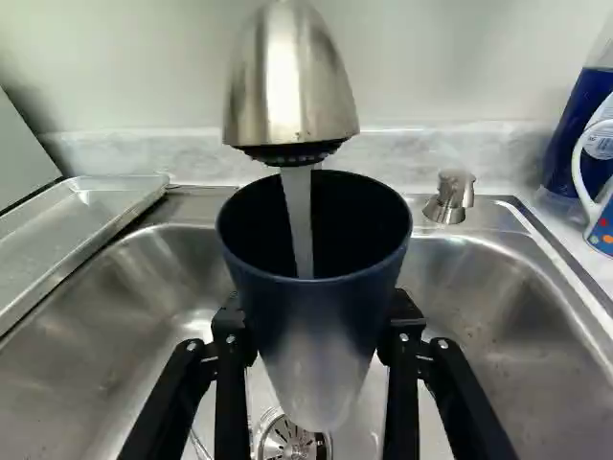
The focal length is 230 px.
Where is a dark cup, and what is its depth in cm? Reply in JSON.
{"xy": [311, 321], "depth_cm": 7.7}
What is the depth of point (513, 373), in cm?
25.3
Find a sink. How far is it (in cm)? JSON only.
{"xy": [144, 282], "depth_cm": 34.0}
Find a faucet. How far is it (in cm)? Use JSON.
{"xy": [287, 86], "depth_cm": 7.5}
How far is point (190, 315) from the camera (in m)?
0.409
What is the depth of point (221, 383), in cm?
10.1
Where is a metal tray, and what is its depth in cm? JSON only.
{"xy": [86, 216], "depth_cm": 36.8}
